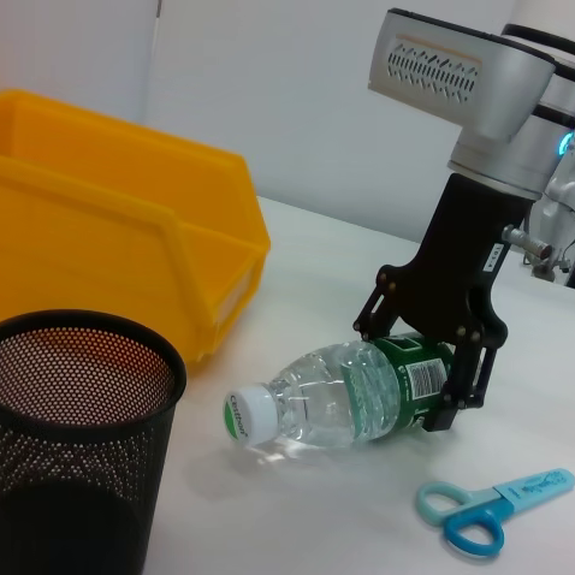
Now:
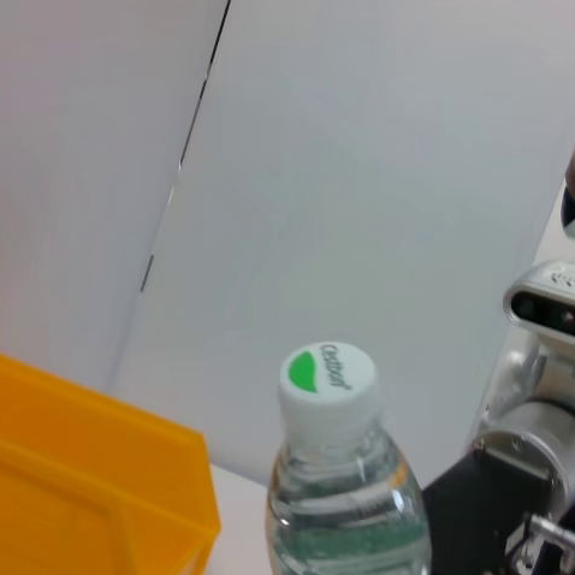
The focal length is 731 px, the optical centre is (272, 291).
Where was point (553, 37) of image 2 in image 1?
out of view
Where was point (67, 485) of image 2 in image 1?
[118, 207]
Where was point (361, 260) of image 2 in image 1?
out of view
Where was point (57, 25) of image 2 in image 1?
out of view
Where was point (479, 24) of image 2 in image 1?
out of view
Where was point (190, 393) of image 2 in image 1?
[224, 125]
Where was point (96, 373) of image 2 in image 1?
[125, 110]
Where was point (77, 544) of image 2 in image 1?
[137, 262]
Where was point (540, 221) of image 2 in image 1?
out of view
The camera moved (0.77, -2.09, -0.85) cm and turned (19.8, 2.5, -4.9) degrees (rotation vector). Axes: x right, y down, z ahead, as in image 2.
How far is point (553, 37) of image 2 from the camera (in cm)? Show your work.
Same point in image 1: out of view, so can't triangulate
Depth ~ 75.4 cm
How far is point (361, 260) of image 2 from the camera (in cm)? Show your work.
Same point in image 1: out of view, so can't triangulate
Depth ~ 79.3 cm
